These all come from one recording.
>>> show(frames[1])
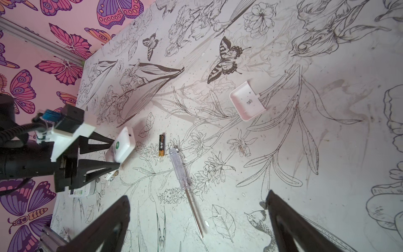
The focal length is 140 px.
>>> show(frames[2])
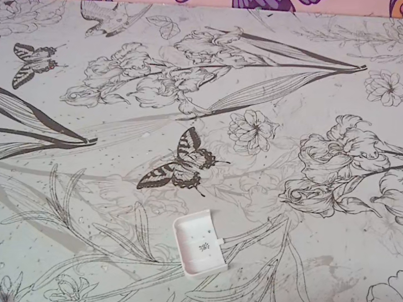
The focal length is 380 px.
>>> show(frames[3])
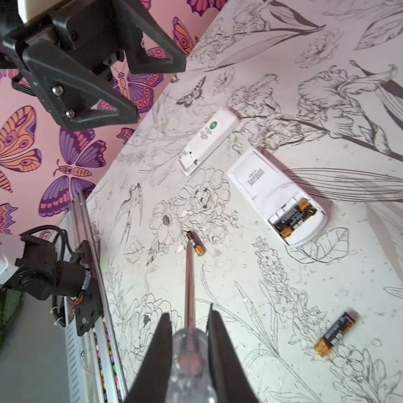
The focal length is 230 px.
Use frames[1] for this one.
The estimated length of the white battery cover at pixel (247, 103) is 0.056 metres.
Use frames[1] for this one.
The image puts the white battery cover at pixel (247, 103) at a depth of 0.227 metres.
